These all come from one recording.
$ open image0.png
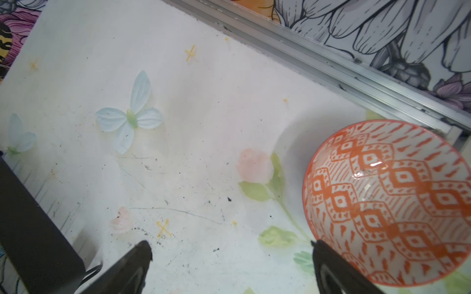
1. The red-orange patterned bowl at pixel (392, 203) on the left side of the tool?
no
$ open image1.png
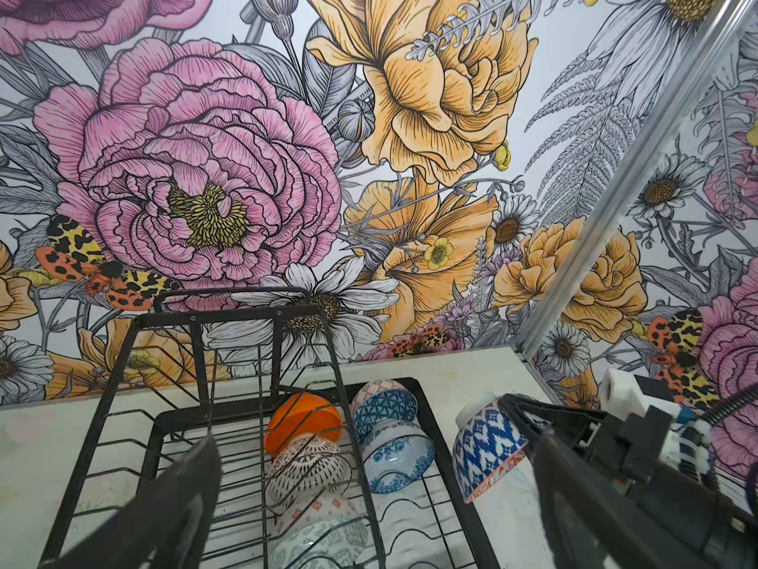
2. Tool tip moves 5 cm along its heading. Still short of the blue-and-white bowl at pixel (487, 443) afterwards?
yes
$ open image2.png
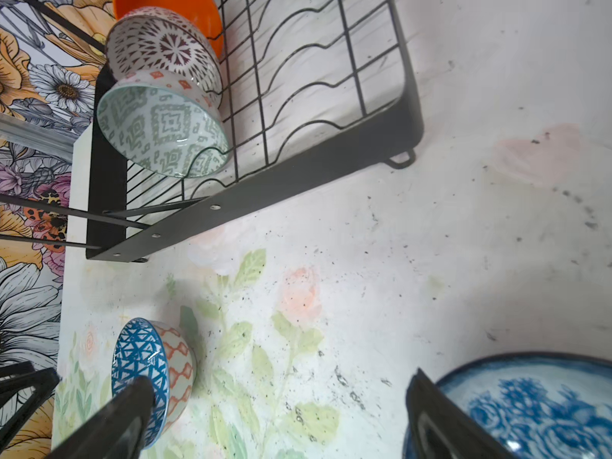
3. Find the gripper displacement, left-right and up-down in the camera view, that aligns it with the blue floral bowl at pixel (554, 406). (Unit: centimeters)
13.4 cm right and 3.3 cm down.
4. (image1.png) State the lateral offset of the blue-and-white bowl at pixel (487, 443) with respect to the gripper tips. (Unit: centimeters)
That's 9.3 cm right.
